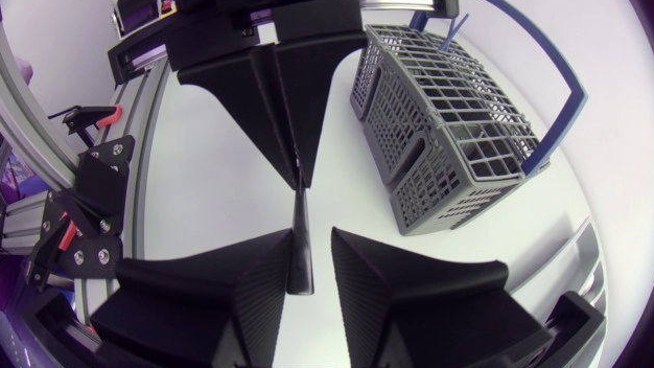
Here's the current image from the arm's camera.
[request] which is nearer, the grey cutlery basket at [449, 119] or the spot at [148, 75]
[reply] Pretty sure it's the grey cutlery basket at [449, 119].
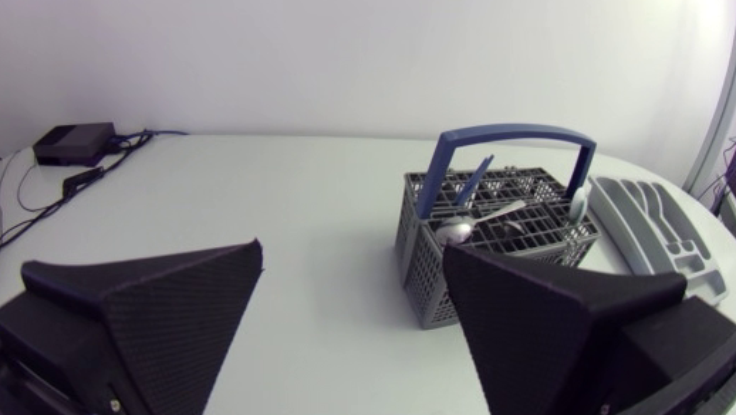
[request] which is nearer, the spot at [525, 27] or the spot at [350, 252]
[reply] Pretty sure it's the spot at [350, 252].
